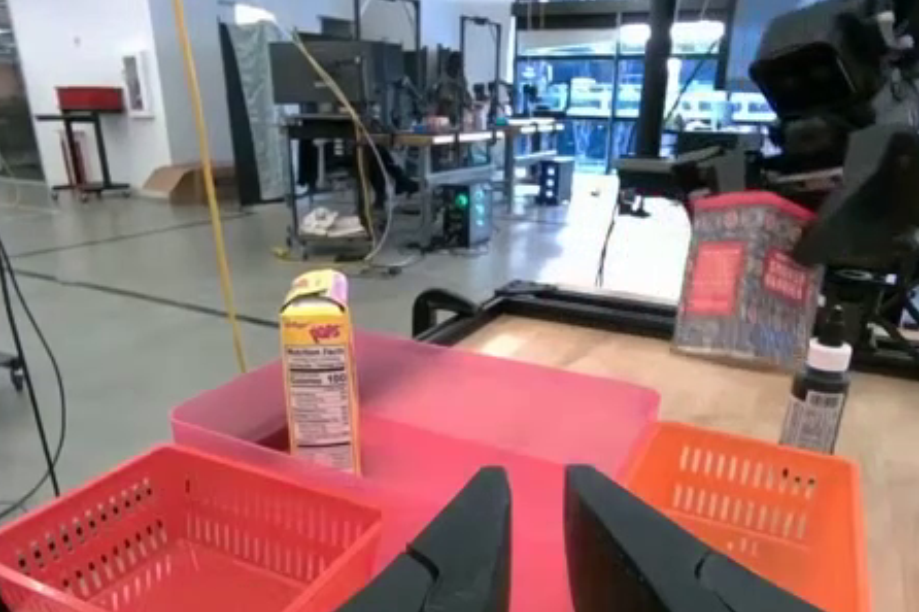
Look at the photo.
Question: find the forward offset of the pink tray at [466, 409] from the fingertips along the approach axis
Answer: about 38.1 cm

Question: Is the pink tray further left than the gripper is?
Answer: yes

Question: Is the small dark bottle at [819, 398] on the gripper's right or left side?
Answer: right

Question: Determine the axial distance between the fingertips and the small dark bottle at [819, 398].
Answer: about 30.8 cm

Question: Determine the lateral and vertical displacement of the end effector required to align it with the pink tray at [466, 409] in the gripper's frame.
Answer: 1.3 cm left, then 14.9 cm down

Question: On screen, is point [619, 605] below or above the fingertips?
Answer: below

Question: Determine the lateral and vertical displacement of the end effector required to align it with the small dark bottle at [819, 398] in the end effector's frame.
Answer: 21.8 cm right, then 11.0 cm down

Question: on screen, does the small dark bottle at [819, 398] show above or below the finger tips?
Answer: above

